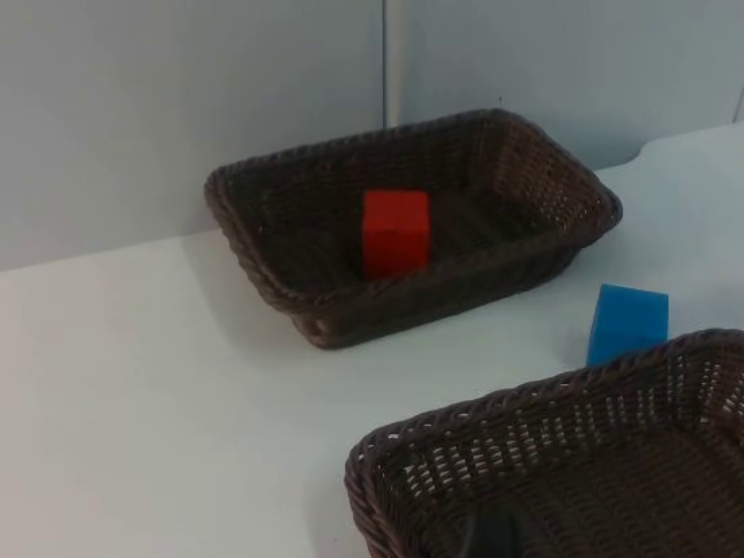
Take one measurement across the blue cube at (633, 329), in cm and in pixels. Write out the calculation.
True size ~ 5.1 cm
Opposite edges: (593, 324), (667, 335)
Apparent size = sqrt((667 - 593)**2 + (335 - 324)**2) = 75 px
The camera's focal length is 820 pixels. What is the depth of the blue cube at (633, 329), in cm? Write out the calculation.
Distance = focal length * true size / apparent size = 820 * 5.1 / 75 = 55.8 cm
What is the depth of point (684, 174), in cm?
81.3
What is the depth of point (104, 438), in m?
0.541
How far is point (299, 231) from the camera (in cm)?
68.9
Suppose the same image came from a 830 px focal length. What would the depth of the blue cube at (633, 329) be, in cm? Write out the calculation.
Distance = focal length * true size / apparent size = 830 * 5.1 / 75 = 56.4 cm
